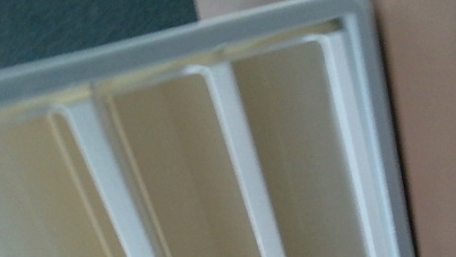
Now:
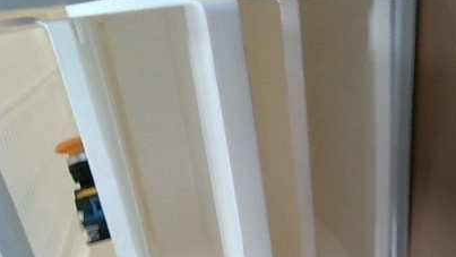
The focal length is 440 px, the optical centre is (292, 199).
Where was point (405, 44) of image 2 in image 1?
[374, 92]
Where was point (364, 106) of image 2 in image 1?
[342, 171]
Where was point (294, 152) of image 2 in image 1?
[264, 246]
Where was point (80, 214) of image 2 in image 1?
out of view
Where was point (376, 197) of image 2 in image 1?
out of view
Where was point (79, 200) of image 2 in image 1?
out of view
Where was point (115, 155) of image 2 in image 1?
out of view
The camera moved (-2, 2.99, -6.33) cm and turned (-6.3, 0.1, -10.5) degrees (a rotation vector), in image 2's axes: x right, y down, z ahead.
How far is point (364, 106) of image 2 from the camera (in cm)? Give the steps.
Match in image 1: (342, 171)
Lens distortion: small
With the camera's turn undone = (342, 171) rotated by (6.3, -0.1, 10.5) degrees = (351, 132)
Shift in y = 132 - 106 = 26 px
Pixels from centre = 132 - 199 = -67 px
Depth = (focal length * move down - pixels from centre * move ahead) / shift = (440 * 2.99 - (-67) * (-6.33)) / 26 = (1315.6 - 424.11) / 26 = 891.49 / 26 = 34.3 cm
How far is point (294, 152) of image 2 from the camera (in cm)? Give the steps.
Match in image 1: (264, 246)
Lens distortion: small
With the camera's turn undone = (264, 246) rotated by (6.3, -0.1, 10.5) degrees = (260, 192)
Shift in y = 192 - 152 = 40 px
Pixels from centre = 192 - 199 = -7 px
Depth = (focal length * move down - pixels from centre * move ahead) / shift = (440 * 2.99 - (-7) * (-6.33)) / 40 = (1315.6 - 44.31) / 40 = 1271.29 / 40 = 31.8 cm
